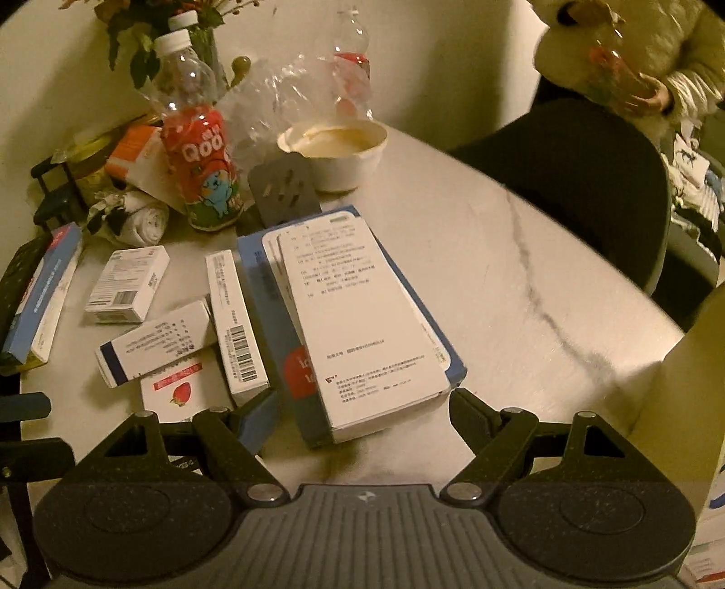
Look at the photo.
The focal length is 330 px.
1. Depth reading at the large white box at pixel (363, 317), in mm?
183 millimetres
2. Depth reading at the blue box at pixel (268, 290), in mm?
225 millimetres
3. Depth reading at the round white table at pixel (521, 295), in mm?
264 millimetres
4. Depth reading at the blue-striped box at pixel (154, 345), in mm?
179 millimetres
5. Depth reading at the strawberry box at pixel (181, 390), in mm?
182 millimetres
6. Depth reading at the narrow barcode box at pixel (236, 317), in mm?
186 millimetres
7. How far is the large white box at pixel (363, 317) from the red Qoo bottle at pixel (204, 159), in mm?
202 millimetres
